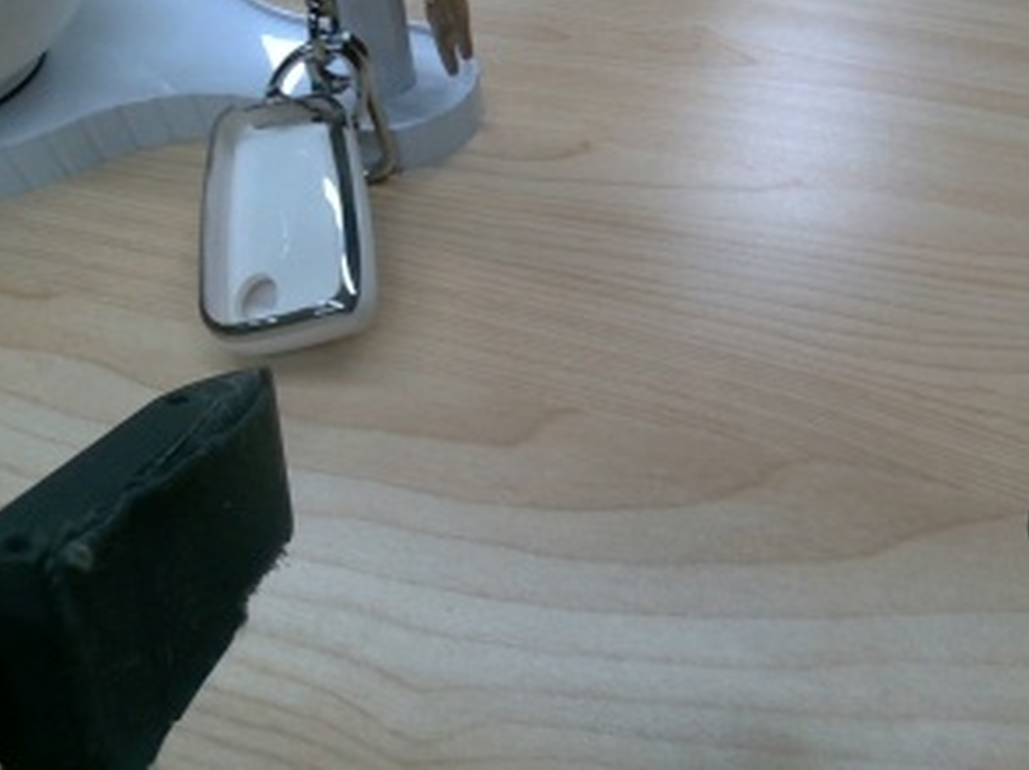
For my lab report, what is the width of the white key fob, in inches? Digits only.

1.6

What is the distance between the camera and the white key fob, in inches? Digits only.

7.0

